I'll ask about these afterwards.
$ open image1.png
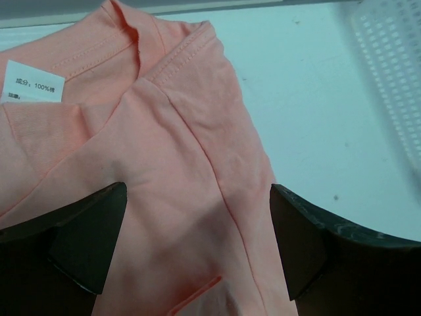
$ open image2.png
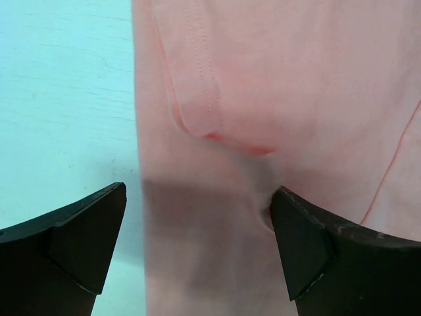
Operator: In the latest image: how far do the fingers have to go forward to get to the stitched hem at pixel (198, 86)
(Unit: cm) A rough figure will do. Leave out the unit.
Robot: 6
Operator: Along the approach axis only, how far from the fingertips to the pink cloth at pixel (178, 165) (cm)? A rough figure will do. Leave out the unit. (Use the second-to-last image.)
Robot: 2
